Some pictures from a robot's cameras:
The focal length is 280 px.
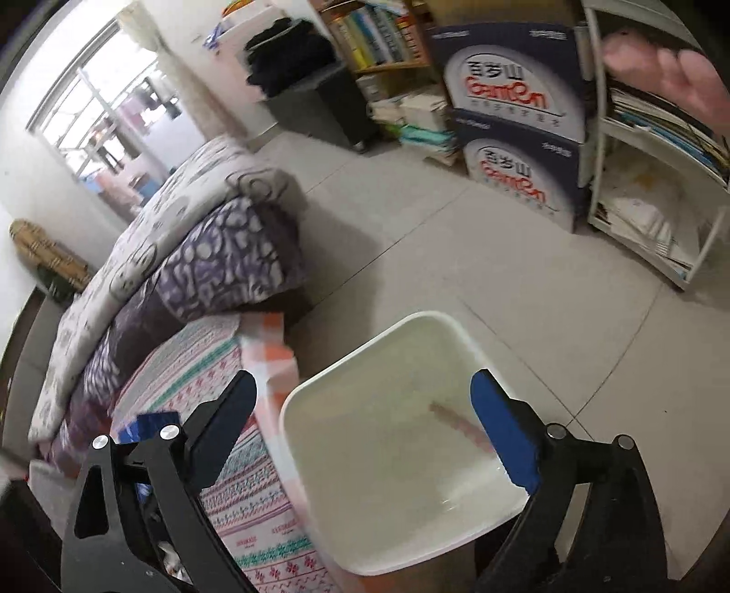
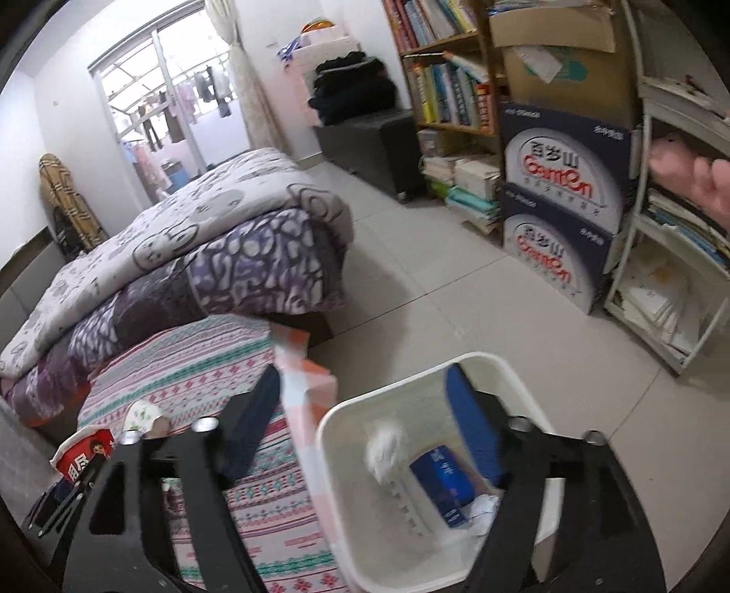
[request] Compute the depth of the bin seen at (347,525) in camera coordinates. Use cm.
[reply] That's 20.0 cm.
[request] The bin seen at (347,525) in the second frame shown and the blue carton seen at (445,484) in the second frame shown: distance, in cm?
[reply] Around 23.9 cm.
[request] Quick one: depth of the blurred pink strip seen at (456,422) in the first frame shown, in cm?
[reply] About 39.6 cm.
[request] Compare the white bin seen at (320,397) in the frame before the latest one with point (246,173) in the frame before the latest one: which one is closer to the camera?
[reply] The white bin seen at (320,397) in the frame before the latest one sits closer.
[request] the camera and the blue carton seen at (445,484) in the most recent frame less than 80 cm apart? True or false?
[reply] true
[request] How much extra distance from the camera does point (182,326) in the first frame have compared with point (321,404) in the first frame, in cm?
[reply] My estimate is 21.4 cm.
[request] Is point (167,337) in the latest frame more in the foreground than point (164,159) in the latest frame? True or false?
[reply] true
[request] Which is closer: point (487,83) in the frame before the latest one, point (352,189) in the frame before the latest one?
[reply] Should be point (487,83) in the frame before the latest one.
